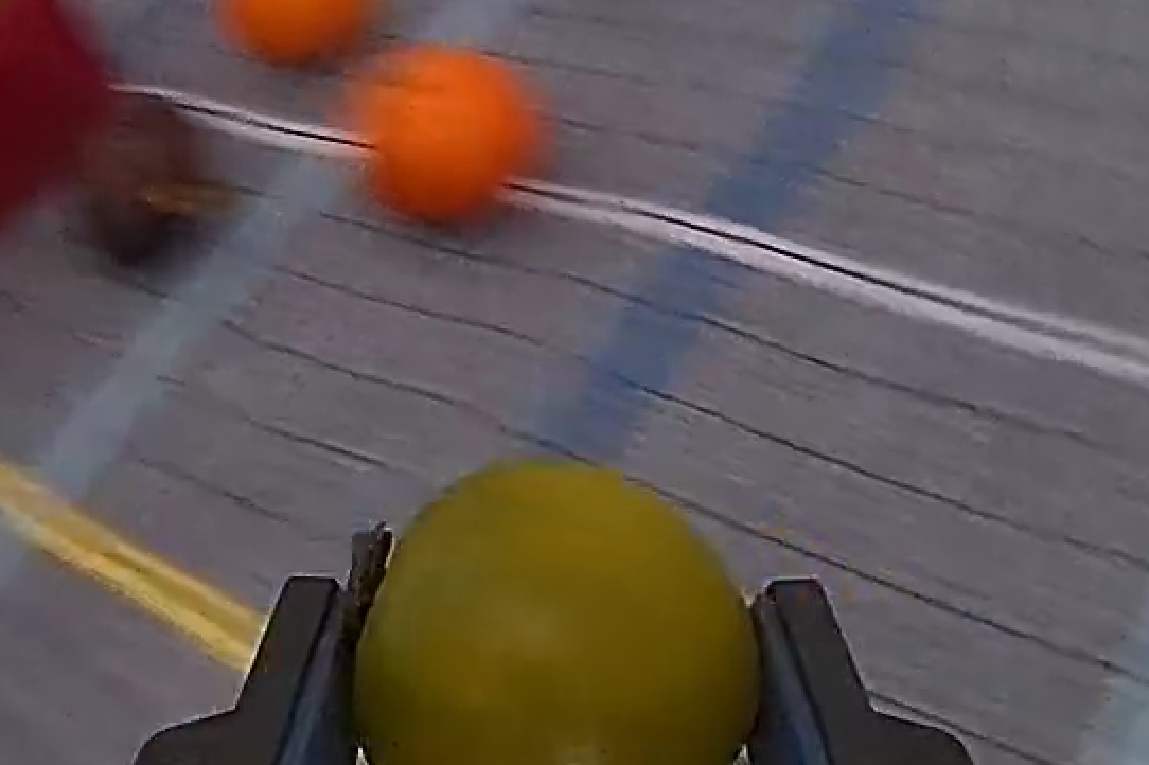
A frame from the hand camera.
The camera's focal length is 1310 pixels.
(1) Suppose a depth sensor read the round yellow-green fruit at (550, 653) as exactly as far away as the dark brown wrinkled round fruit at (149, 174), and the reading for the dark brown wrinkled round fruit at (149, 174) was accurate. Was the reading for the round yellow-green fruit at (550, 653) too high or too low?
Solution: too high
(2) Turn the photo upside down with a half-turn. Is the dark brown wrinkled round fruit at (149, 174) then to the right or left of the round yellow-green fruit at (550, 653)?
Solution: right
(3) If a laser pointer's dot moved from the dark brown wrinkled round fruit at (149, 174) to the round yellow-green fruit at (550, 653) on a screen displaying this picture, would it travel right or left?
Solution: right
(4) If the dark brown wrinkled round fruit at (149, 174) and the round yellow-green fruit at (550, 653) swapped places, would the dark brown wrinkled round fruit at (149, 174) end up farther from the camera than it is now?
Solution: no
